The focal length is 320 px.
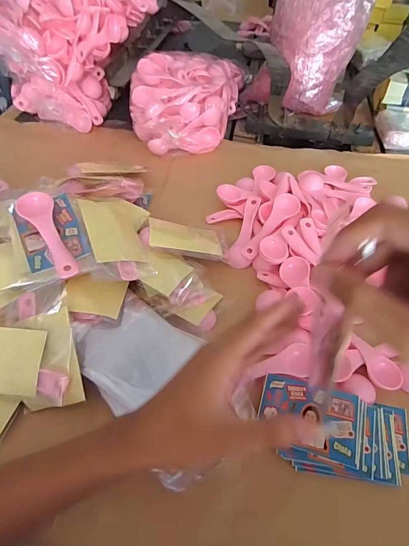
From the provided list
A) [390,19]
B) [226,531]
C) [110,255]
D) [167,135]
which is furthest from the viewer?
[390,19]

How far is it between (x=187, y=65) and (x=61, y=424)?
588 mm

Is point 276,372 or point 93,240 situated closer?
point 276,372

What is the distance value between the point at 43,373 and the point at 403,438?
344mm

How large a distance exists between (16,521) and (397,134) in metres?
0.72

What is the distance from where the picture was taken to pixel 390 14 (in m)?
0.81

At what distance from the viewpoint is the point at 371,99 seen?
0.71m

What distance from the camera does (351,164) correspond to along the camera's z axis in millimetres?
550

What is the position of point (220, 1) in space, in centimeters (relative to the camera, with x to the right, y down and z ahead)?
(5.8, -86.6, 107.1)

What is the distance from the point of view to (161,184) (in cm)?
51.9

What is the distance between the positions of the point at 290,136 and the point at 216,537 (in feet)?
2.01

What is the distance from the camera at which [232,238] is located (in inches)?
17.59

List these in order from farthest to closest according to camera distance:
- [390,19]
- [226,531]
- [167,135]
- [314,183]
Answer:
[390,19], [167,135], [314,183], [226,531]

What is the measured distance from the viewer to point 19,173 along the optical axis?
529 mm

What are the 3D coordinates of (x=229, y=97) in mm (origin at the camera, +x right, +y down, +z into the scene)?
(50, -326, 615)

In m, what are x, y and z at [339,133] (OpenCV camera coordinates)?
(0.251, -0.257, 0.586)

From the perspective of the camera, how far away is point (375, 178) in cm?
52.8

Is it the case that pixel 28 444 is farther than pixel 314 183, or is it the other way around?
pixel 314 183

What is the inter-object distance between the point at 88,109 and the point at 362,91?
49.3 cm

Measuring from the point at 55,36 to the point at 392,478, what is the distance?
697 millimetres

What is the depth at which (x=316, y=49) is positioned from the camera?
0.57 meters

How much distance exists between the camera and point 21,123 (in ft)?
2.11
